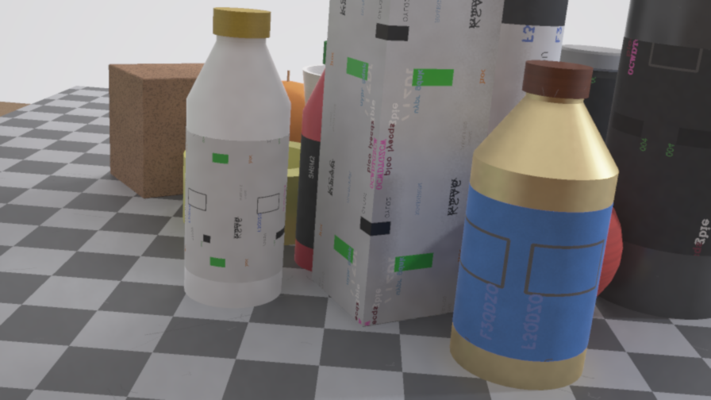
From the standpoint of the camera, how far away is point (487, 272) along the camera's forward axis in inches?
14.12

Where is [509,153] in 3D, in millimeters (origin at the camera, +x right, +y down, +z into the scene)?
(68, -21, 345)

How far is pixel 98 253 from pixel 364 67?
0.701 feet

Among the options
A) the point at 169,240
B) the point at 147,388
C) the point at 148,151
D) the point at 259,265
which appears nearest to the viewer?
the point at 147,388

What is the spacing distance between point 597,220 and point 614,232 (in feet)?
0.278

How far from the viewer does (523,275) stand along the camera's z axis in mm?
349

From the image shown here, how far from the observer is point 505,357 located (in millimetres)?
362

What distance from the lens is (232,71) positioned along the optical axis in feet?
1.297

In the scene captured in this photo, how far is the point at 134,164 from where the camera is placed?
603mm

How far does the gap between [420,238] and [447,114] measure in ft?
0.220

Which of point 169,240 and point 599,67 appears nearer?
point 169,240

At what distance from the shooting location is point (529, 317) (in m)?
0.354

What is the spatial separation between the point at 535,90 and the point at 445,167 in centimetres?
7.5

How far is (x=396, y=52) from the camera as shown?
374 millimetres

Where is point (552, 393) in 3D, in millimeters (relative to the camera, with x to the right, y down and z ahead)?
(92, 90, 363)

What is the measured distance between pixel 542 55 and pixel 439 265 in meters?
0.172

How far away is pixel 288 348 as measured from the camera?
1.263ft

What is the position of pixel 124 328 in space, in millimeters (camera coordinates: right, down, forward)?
(-117, 65, 393)

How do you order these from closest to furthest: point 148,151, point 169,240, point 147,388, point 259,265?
point 147,388 < point 259,265 < point 169,240 < point 148,151

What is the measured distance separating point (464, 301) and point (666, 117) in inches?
6.38

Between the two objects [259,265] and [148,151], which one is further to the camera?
[148,151]

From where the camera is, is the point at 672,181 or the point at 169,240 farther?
the point at 169,240

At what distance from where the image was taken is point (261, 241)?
41.9 cm
